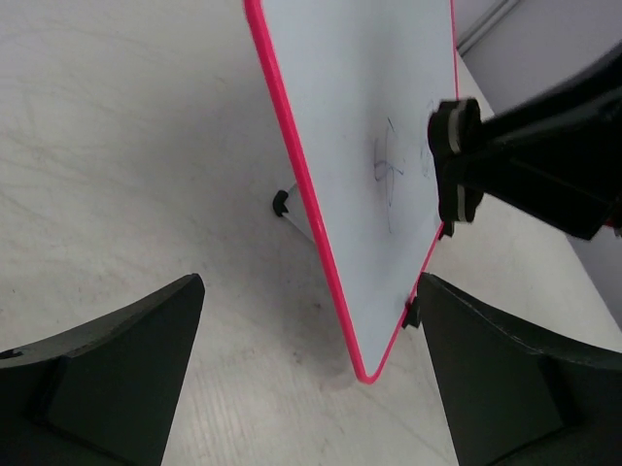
* **nearer of the spot at pixel [255, 142] and the spot at pixel [384, 316]:** the spot at pixel [384, 316]
* **true distance the spot at pixel [162, 229] to the spot at pixel [256, 241]:** 7.6 centimetres
* **the spot at pixel [279, 231] camera range:** 34.2 centimetres
* **farther one between the spot at pixel [107, 356] and the spot at pixel [162, 229]:** the spot at pixel [162, 229]
